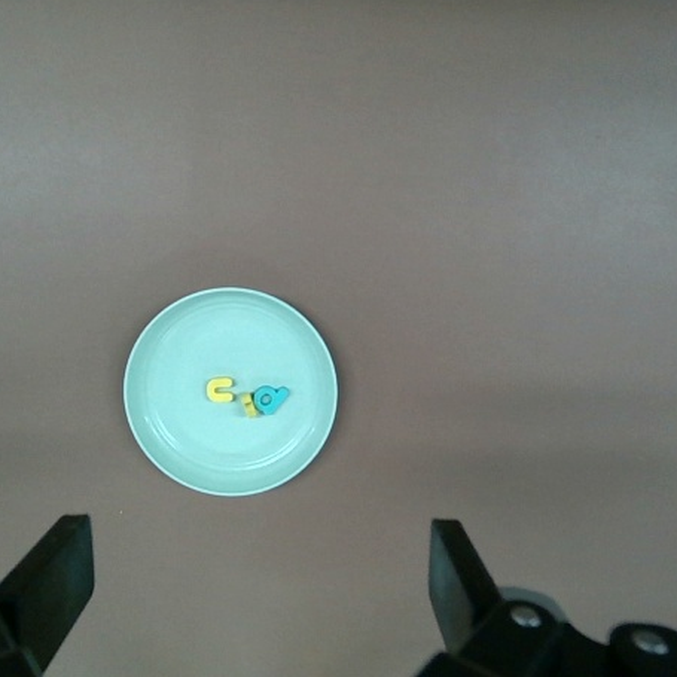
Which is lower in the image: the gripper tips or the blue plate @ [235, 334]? the gripper tips
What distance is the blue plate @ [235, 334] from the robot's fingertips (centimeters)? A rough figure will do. 39 cm
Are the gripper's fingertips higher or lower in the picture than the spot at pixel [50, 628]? higher
